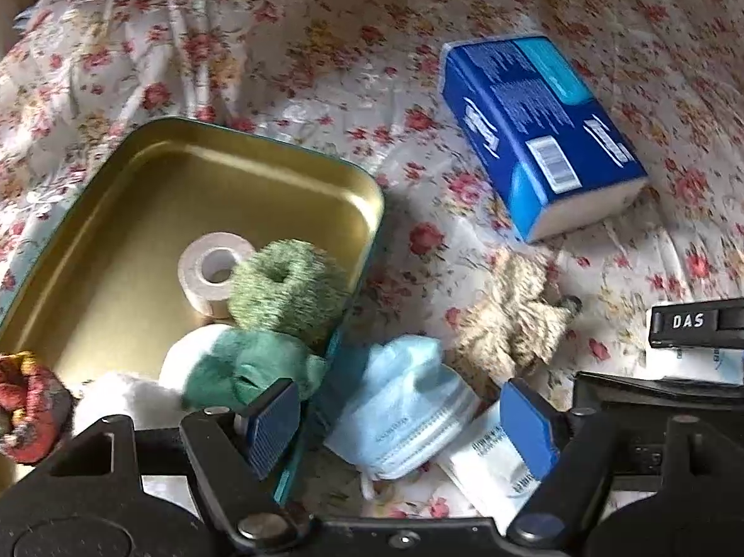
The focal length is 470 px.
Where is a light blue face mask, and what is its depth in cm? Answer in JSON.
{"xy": [397, 406], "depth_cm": 22.1}
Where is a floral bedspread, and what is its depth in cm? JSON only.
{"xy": [292, 20], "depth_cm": 33.9}
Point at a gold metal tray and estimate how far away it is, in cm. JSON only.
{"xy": [100, 303], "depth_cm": 25.3}
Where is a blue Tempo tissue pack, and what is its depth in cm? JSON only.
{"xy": [561, 168], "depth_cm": 27.8}
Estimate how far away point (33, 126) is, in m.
0.28
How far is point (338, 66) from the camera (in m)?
0.38
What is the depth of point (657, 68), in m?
0.45
